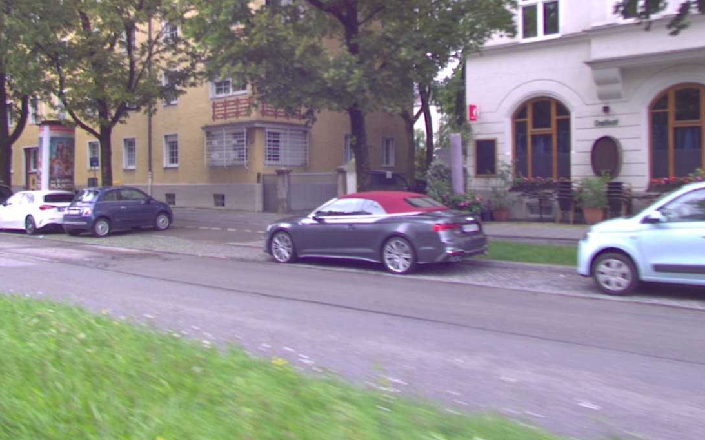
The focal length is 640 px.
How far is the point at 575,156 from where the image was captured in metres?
19.2

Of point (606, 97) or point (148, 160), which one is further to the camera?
point (148, 160)

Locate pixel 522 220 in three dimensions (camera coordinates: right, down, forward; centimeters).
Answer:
(517, -2, 2020)

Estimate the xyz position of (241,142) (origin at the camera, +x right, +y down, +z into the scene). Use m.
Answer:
(-4.86, -3.32, 27.65)

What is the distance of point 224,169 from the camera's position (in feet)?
94.1

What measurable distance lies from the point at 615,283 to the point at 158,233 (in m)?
15.2

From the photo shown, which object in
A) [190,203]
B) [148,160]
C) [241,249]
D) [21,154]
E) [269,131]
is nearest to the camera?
[241,249]

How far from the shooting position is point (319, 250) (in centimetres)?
1229

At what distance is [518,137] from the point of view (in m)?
20.5

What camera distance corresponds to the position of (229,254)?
14944 millimetres

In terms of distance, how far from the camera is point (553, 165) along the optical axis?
19764 mm

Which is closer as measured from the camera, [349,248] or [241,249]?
[349,248]

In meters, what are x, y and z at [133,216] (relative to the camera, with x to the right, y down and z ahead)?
(-6.82, -0.12, 19.70)

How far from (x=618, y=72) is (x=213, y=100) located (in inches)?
699

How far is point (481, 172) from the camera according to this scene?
2092cm

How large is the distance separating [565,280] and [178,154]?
77.5ft

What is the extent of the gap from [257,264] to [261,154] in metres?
15.2

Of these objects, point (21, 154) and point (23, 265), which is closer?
point (23, 265)

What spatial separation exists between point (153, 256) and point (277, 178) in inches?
566

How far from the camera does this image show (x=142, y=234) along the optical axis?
2085 centimetres

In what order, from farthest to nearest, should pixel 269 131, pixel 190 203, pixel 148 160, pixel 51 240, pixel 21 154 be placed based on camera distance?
pixel 21 154 > pixel 148 160 > pixel 190 203 > pixel 269 131 > pixel 51 240

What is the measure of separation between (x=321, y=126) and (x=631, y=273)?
2303 cm

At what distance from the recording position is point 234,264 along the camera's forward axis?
12.9 metres
